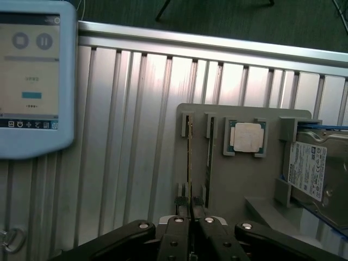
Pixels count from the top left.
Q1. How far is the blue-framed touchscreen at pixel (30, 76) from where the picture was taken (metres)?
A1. 0.306

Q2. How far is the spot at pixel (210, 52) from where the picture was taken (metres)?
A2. 0.330

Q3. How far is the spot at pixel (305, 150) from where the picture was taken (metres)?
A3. 0.269

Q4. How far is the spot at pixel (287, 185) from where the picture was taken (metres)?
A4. 0.300

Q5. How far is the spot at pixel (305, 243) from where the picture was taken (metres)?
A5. 0.086

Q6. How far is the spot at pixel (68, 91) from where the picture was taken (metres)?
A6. 0.305

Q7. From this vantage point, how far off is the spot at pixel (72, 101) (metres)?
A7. 0.309

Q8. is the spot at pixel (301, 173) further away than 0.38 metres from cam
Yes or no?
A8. No

